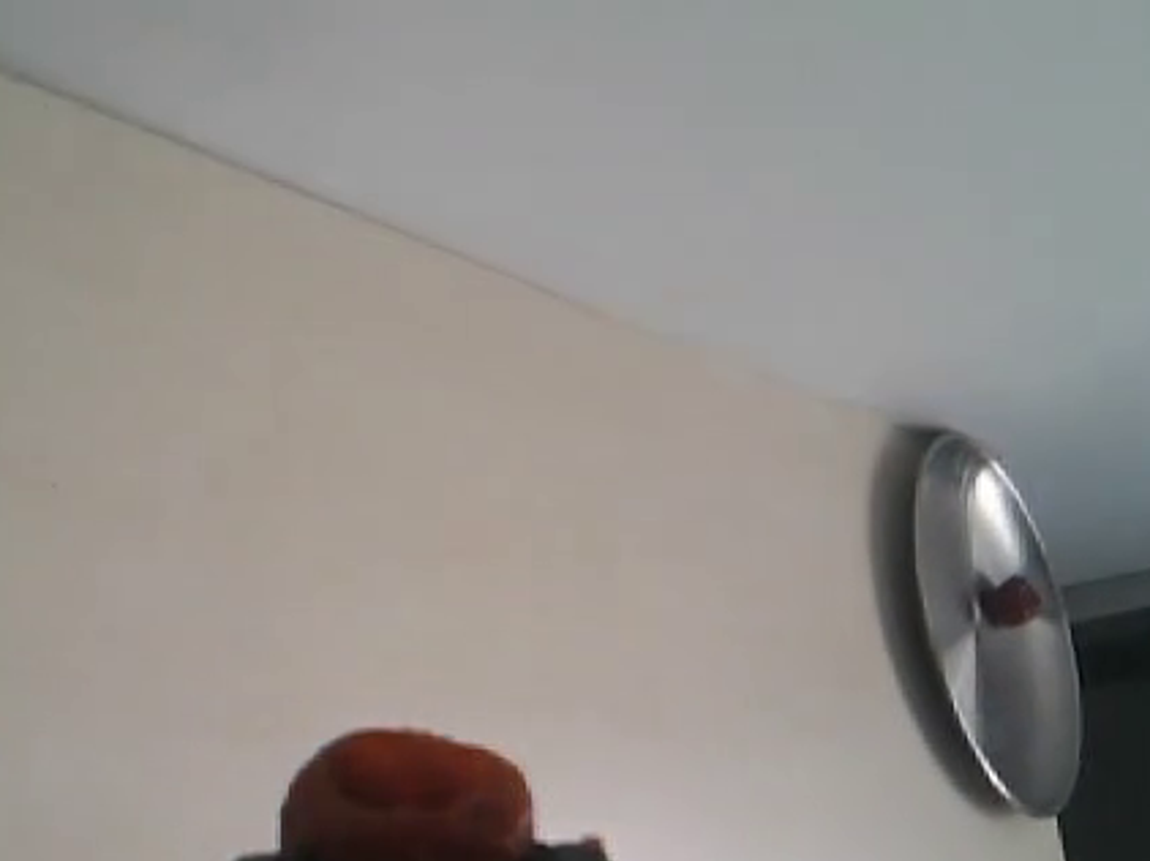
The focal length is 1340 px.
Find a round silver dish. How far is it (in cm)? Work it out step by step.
Location: (990, 598)
Edge pixels: (949, 435), (1044, 816)
Span in pixels = √((1044 - 949)² + (816 - 435)²) = 393 px
Physical span ≈ 21.5 cm
Depth = focal length · physical span / span in pixels = 1340 · 21.5 / 393 = 73.3 cm
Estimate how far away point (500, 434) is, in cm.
45.9
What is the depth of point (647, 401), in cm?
54.3
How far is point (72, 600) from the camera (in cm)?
31.2
